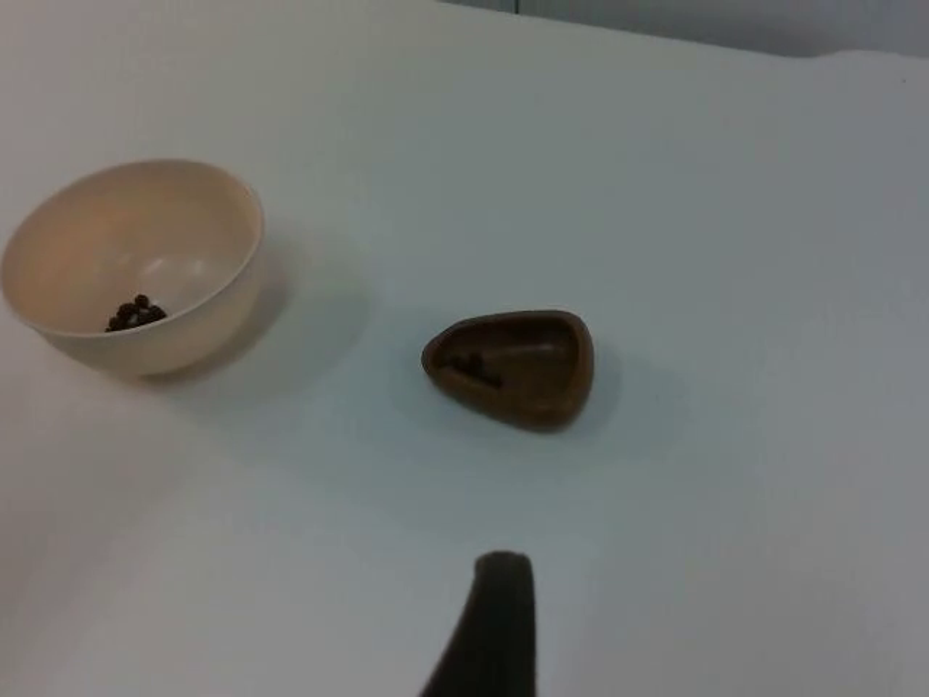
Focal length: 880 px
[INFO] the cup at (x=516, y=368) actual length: 9.1 cm
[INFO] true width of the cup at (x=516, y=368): 6.5 cm
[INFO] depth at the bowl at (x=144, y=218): 55.8 cm
